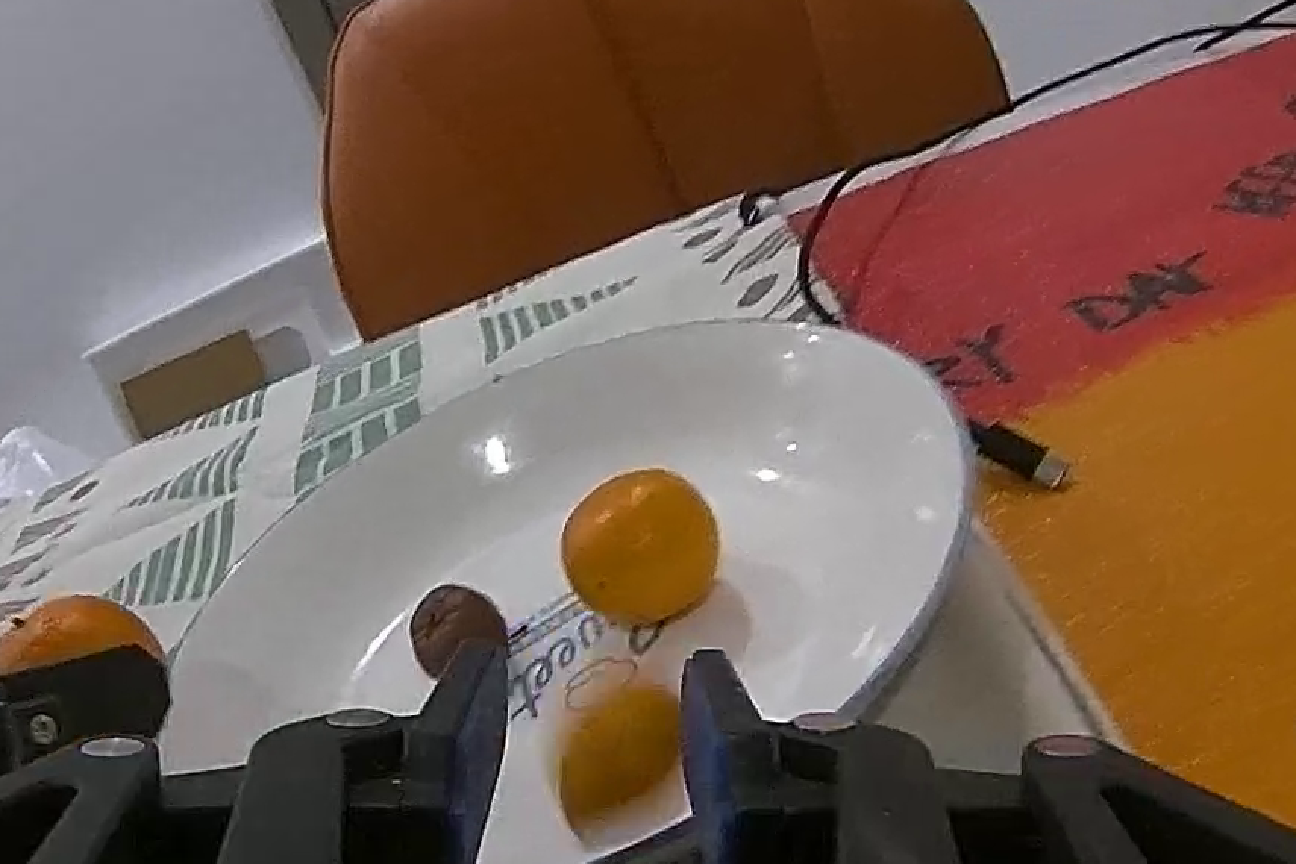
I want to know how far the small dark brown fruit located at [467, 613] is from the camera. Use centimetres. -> It's 27.4 cm away.
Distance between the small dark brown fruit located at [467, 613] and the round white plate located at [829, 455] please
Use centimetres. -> Roughly 9.8 cm.
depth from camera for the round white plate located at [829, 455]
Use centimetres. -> I'd say 27.8 cm.
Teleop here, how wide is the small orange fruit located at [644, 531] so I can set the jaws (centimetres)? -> About 3.7 cm.
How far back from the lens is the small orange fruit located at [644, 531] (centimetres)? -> I'd estimate 26.1 cm.
